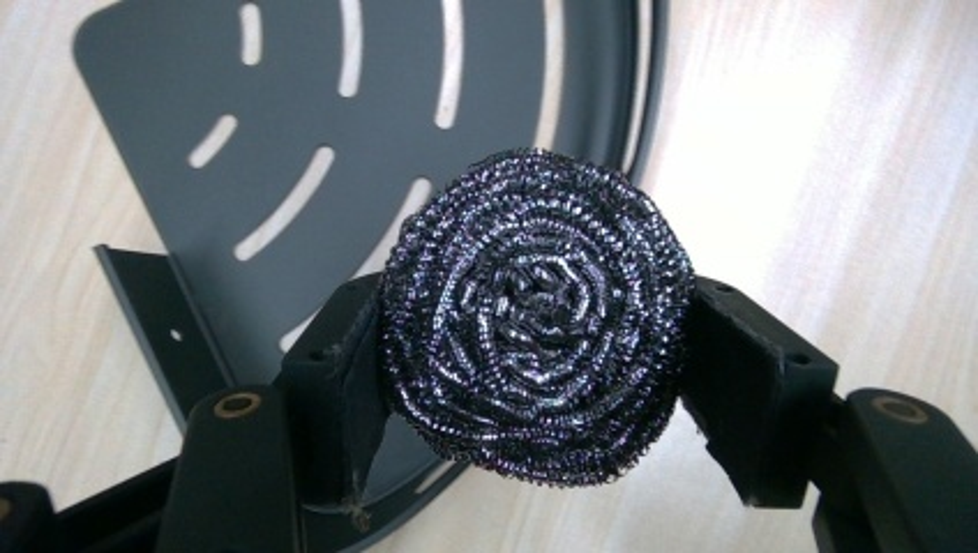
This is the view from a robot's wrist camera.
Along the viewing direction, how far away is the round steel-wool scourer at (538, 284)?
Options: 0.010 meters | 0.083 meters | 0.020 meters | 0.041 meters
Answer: 0.083 meters
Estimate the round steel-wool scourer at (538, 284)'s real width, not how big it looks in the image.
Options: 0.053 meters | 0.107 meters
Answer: 0.053 meters
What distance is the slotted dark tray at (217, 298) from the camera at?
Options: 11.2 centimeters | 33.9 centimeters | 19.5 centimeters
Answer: 19.5 centimeters
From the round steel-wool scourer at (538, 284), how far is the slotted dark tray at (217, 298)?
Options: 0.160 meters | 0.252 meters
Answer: 0.160 meters
